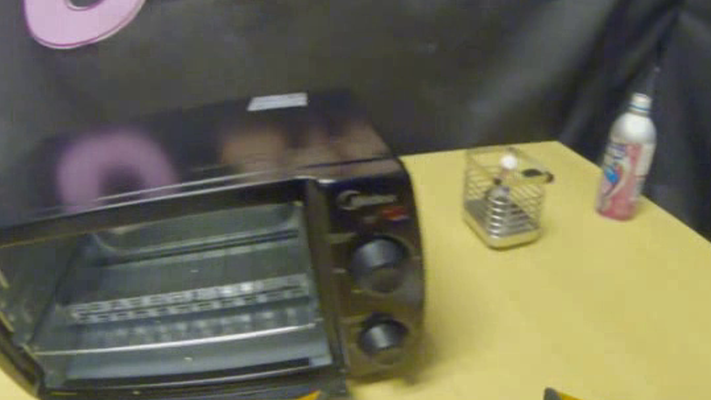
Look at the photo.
Are the camera and the spot at pixel [676, 273] separated by more than 90 cm?
Answer:
Nope.
How far are the pink-labelled bottle near [627, 160] and the spot at pixel [285, 301] from each other? Roughly is fine. Reply in plain English.
Answer:
Going straight from the pink-labelled bottle near [627, 160] to the spot at pixel [285, 301] covers 45 cm.
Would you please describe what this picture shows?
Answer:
A black toaster oven with a glass door sits on a yellow surface beside a small metal wire basket and a pink and white bottle, with dark fabric behind them.
Would you say the spot at pixel [670, 148] or the spot near [647, 321] is farther from the camera? Reply in plain English.
Answer:
Of the spot at pixel [670, 148] and the spot near [647, 321], the more remote from the camera is the spot at pixel [670, 148].
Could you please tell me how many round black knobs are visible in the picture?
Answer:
There are two round black knobs visible.
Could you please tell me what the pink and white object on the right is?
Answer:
A bottle.
Calculate the distance from the spot at pixel [676, 273] to the spot at pixel [670, 148]. Roughly is fine. Reply in plain English.
Answer:
The direct distance between the spot at pixel [676, 273] and the spot at pixel [670, 148] works out to 57 cm.
